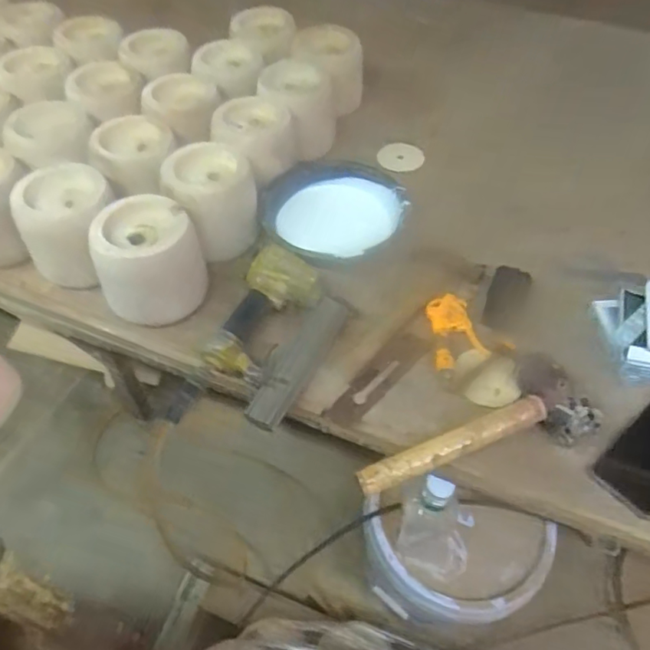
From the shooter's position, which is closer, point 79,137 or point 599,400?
point 599,400

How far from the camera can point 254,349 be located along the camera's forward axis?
70.9 centimetres

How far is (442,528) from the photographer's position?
2.737 ft

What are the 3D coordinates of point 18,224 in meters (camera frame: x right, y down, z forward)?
(-0.401, -0.132, 0.711)

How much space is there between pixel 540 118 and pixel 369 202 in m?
0.757

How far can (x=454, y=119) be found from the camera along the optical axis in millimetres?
985

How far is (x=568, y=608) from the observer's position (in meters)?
1.081

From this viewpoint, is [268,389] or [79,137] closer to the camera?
[268,389]

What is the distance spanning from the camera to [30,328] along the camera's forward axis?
119.3 cm

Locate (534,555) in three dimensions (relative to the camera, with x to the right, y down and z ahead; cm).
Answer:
(32.4, 35.6, 83.9)

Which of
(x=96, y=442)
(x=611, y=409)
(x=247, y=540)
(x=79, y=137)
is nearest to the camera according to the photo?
(x=611, y=409)

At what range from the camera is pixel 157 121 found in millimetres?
817

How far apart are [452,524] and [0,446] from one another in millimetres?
1049

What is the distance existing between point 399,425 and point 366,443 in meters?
0.048

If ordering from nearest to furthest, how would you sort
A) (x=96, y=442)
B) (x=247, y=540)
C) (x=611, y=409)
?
(x=611, y=409), (x=247, y=540), (x=96, y=442)

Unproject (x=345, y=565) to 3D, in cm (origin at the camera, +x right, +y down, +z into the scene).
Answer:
(4.3, 50.9, 115.2)

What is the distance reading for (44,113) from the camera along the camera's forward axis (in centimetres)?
82.9

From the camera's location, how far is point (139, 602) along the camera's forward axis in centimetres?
110.0

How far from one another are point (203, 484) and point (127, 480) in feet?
0.579

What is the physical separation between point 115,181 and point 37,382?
2.619 feet

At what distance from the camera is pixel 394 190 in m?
0.838

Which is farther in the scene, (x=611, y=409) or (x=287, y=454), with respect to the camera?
(x=287, y=454)

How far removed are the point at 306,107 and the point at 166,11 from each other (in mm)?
845
